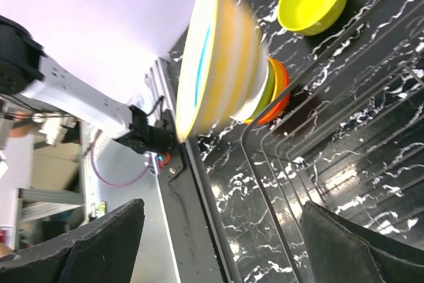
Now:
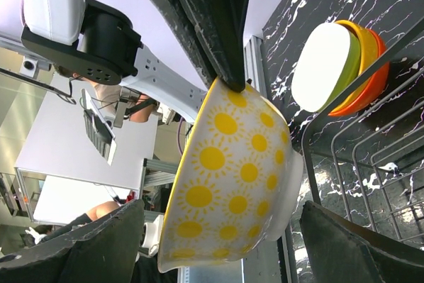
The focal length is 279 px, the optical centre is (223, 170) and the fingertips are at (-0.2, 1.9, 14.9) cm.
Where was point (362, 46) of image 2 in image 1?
[275, 73]
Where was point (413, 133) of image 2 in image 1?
[312, 135]
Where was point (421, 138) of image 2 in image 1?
[318, 138]
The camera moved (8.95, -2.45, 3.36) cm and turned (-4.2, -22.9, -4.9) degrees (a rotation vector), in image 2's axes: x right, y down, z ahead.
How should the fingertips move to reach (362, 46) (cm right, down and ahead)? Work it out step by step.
Match in image 1: (275, 73)
Lens distortion: small
Corrected for the turn = (275, 73) rotated by (4.2, 22.9, 4.9) degrees = (423, 40)
Disparity in x = 423 − 362 = 61 px
Pixels from centre = 423 − 223 = 200 px
Depth = (focal length × move right − pixels from centre × move ahead) / disparity = (279 × 8.95 − 200 × 3.36) / 61 = (2497.05 − 672) / 61 = 1825.05 / 61 = 29.9 cm
Right of the camera ≈ 15.1 cm
Down from the camera ≈ -13.5 cm
From the fingertips = (right, down, depth) − fingertips = (15.1, -13.5, 29.9) − (-0.2, 1.9, 14.9) = (15.3, -15.4, 15.0) cm
Would closing now pinch that exact spot? no
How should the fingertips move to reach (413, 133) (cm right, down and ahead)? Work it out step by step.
Match in image 1: (312, 135)
Lens distortion: small
Corrected for the turn = (312, 135) rotated by (4.2, 22.9, 4.9) degrees = (469, 117)
Disparity in x = 469 − 413 = 56 px
Pixels from centre = 469 − 223 = 246 px
Depth = (focal length × move right − pixels from centre × move ahead) / disparity = (279 × 8.95 − 246 × 3.36) / 56 = (2497.05 − 826.56) / 56 = 1670.49 / 56 = 29.8 cm
Right of the camera ≈ 20.6 cm
Down from the camera ≈ -4.0 cm
From the fingertips = (right, down, depth) − fingertips = (20.6, -4.0, 29.8) − (-0.2, 1.9, 14.9) = (20.8, -5.9, 14.9) cm
Would closing now pinch that exact spot? no
